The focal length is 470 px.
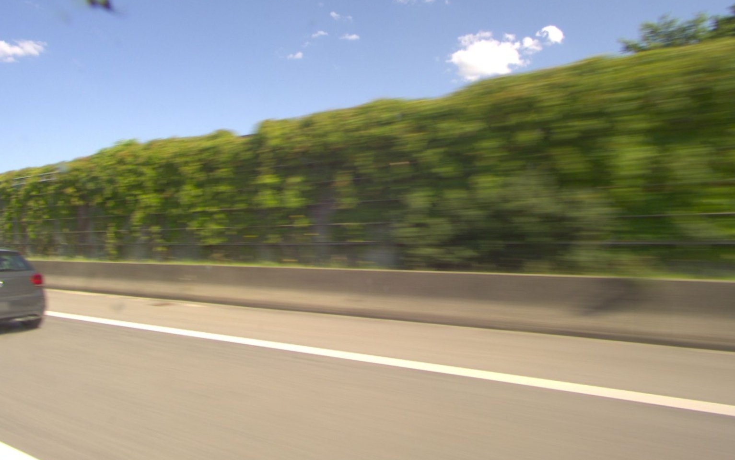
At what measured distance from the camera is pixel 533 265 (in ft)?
30.3

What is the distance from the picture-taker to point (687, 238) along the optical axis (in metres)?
8.08

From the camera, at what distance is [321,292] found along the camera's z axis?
32.3ft

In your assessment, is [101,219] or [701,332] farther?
[101,219]

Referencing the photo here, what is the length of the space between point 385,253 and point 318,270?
2051 mm

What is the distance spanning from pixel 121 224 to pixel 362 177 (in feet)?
33.5

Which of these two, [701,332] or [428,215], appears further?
[428,215]

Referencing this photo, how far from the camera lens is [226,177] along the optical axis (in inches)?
539

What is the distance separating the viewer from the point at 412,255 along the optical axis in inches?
397

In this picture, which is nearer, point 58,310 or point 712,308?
point 712,308

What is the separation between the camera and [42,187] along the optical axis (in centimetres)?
1938

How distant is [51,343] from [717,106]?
10961mm

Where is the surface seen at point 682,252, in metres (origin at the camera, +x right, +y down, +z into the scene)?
(5.39, 0.37, 8.24)

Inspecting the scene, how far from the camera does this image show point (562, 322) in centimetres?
739

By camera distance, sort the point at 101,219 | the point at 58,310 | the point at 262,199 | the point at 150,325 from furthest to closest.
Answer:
1. the point at 101,219
2. the point at 262,199
3. the point at 150,325
4. the point at 58,310

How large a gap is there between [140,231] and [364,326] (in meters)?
11.3

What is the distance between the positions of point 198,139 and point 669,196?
40.3ft

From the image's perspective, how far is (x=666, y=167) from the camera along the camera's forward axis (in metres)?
8.11

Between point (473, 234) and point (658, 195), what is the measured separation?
10.7 feet

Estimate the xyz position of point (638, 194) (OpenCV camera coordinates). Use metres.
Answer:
(4.80, -0.61, 8.50)

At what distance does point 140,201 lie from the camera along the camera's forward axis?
52.1 ft

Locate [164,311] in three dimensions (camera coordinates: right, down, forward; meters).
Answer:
(-4.39, 1.69, 10.00)

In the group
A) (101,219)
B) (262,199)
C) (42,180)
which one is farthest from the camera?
(42,180)
